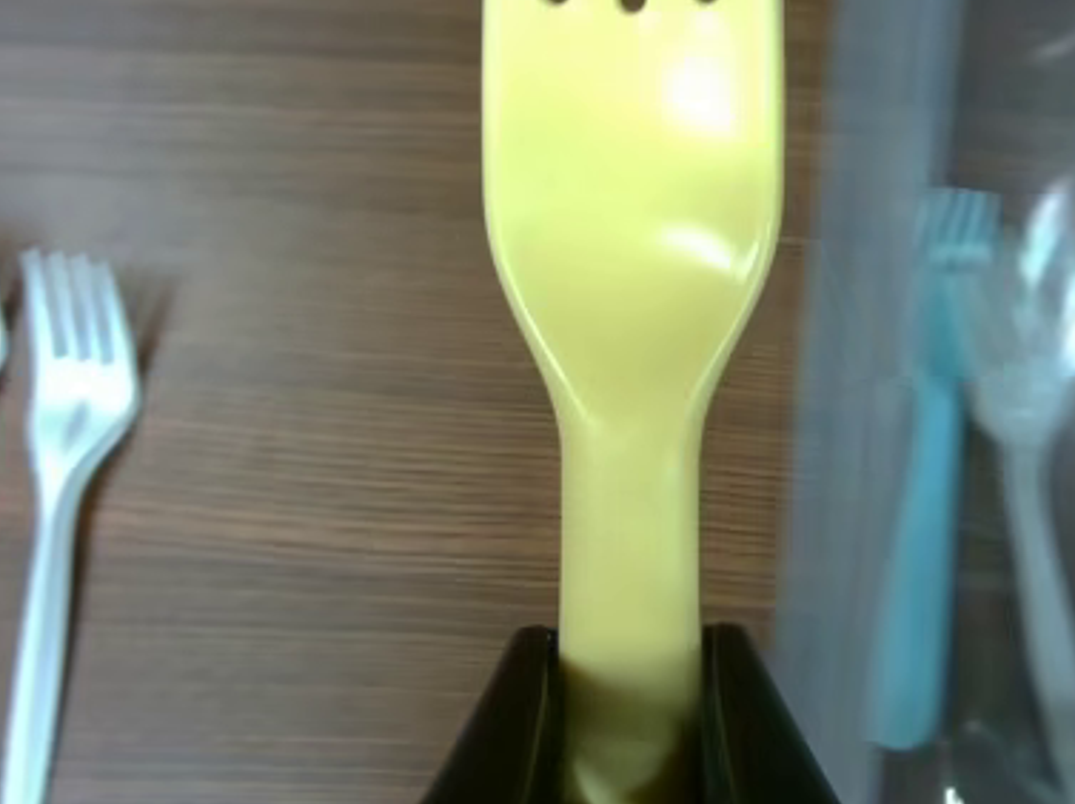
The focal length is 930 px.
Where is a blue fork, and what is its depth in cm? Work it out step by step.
Position in the image: (959, 212)
Edges: (902, 747), (963, 191)
Span in the image = √((963 - 902)² + (747 - 191)²) = 559 px
Physical span ≈ 16.6 cm
Depth = focal length × physical span / span in the image = 930 × 16.6 / 559 = 27.6 cm
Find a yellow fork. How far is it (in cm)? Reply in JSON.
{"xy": [628, 95], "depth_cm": 11.6}
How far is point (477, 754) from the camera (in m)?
0.066
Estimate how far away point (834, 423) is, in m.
0.271
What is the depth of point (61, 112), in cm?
25.5
